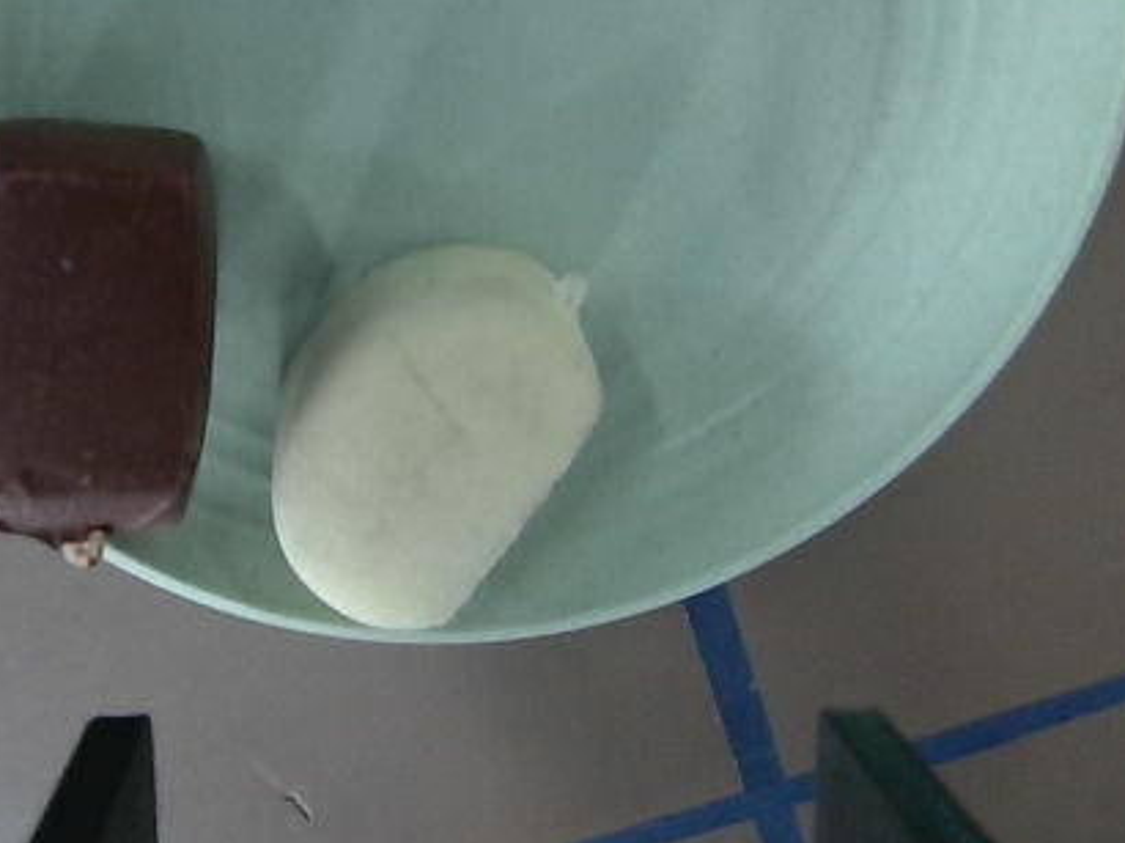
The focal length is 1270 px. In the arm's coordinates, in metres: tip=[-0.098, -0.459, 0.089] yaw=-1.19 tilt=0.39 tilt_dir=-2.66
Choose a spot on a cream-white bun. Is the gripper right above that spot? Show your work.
Cream-white bun: at (434, 435)
Where the gripper would land: (444, 518)
Offset right in the picture ~ -0.001 m
Offset up in the picture ~ 0.016 m
Picture right, in the arm's axes = (cos(yaw), sin(yaw)) = (cos(-1.19), sin(-1.19)) = (0.372, -0.928)
Picture up, in the arm's axes = (-sin(yaw), cos(yaw)) = (0.928, 0.372)
Move = offset right * picture right + offset up * picture up = -0.001 * (0.372, -0.928) + 0.016 * (0.928, 0.372) = (0.014, 0.007) m
Goal = tip + move = (-0.098, -0.459) + (0.014, 0.007) = (-0.084, -0.452) m
Distance to move = sqrt(0.014**2 + 0.007**2) = 0.016 m
Lined up (within 0.02 m)? 0.016 < 0.02, so yes
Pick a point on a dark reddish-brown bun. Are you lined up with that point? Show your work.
Dark reddish-brown bun: at (86, 330)
Where the gripper would land: (444, 518)
Offset right in the picture ~ -0.052 m
Offset up in the picture ~ 0.038 m
Picture right, in the arm's axes = (cos(yaw), sin(yaw)) = (cos(-1.19), sin(-1.19)) = (0.372, -0.928)
Picture up, in the arm's axes = (-sin(yaw), cos(yaw)) = (0.928, 0.372)
Move = offset right * picture right + offset up * picture up = -0.052 * (0.372, -0.928) + 0.038 * (0.928, 0.372) = (0.016, 0.062) m
Goal = tip + move = (-0.098, -0.459) + (0.016, 0.062) = (-0.082, -0.397) m
Distance to move = sqrt(0.016**2 + 0.062**2) = 0.064 m
Lined up (within 0.02 m)? 0.064 >= 0.02, so no
